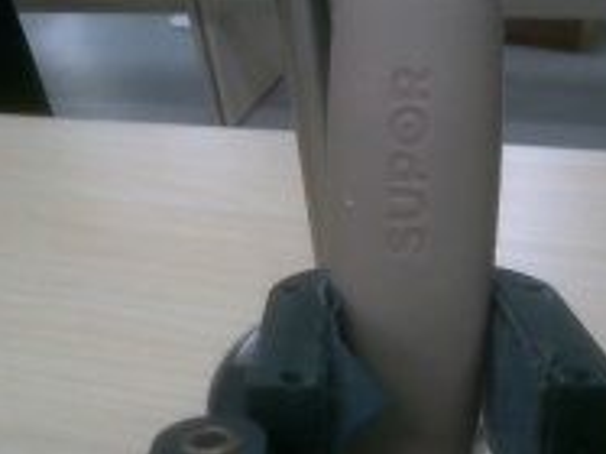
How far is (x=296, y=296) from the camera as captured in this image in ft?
0.31

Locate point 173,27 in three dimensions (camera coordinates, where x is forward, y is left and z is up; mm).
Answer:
(2949, 519, 802)

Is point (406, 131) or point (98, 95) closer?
point (406, 131)

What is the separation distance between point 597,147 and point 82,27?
7.318 feet

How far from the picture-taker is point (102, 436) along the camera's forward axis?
1.142 feet

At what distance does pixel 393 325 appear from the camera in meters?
0.09

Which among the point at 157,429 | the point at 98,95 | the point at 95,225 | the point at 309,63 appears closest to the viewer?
the point at 309,63

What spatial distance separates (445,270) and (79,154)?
550mm

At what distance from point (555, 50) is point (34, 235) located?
2.12 m

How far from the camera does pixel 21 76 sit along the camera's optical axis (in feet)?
5.87

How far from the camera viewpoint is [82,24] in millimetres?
3134

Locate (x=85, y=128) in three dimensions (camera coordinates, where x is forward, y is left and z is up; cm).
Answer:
(63.5, 18.9, 8.5)

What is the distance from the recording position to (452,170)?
8.7 cm

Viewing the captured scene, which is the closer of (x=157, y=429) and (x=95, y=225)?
(x=157, y=429)

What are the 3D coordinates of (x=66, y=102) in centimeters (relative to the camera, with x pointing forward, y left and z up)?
(251.7, 81.2, 42.7)

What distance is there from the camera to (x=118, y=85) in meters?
2.58

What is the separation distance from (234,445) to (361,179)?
37 millimetres

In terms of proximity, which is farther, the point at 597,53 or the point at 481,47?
the point at 597,53

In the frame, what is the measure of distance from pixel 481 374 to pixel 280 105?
221.2 centimetres

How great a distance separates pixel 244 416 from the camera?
74 mm

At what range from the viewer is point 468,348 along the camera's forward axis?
0.303 ft

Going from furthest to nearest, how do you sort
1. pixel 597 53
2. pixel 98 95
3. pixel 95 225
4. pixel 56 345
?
pixel 98 95, pixel 597 53, pixel 95 225, pixel 56 345

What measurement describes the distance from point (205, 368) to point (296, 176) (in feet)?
0.63
